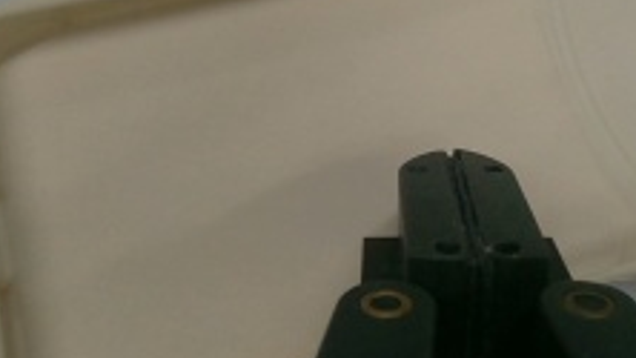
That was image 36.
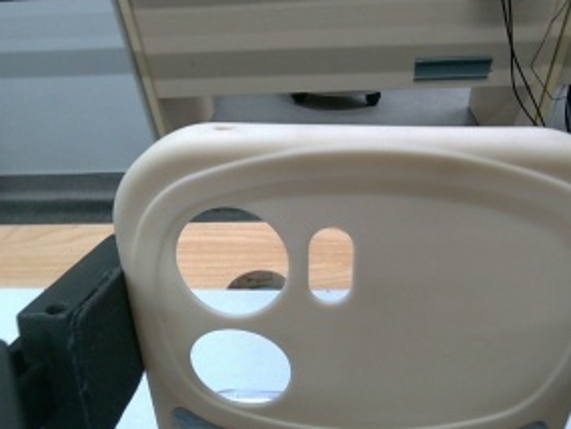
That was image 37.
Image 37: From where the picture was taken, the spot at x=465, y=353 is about 7.3 cm away.
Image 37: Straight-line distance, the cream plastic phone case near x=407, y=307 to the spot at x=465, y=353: 1.4 cm.
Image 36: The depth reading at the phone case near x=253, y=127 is 12.3 cm.
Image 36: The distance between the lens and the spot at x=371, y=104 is 12.2 cm.
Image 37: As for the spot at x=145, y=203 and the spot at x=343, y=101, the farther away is the spot at x=343, y=101.
